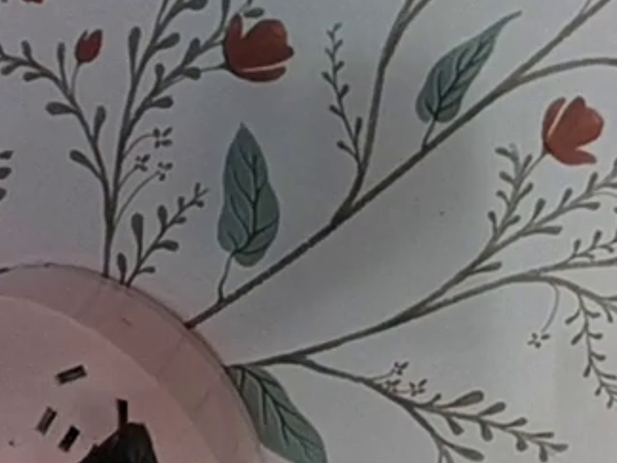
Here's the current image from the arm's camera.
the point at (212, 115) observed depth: 147 millimetres
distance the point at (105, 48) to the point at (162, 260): 52 millimetres
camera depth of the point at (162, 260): 154 millimetres
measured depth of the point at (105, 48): 147 millimetres
